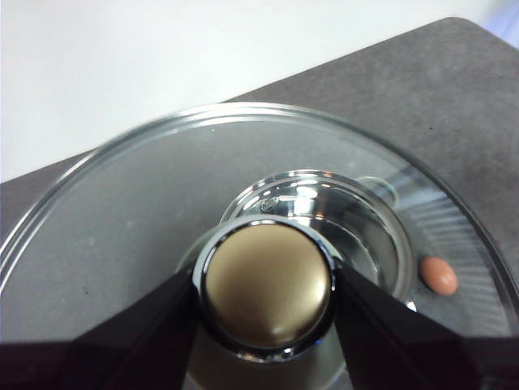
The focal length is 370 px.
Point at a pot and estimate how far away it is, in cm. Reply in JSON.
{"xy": [357, 220], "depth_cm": 51.0}
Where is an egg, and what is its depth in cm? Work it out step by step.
Location: (438, 275)
Edge pixels: (428, 286), (449, 264)
Apparent span = √((449 − 428)² + (286 − 264)²) = 30 px
Physical span ≈ 4.2 cm
Distance from the camera = focal length × physical span / apparent span = 370 × 4.2 / 30 = 51.8 cm
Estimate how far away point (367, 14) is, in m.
0.832
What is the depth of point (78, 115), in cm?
65.0
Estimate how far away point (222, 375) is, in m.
0.105
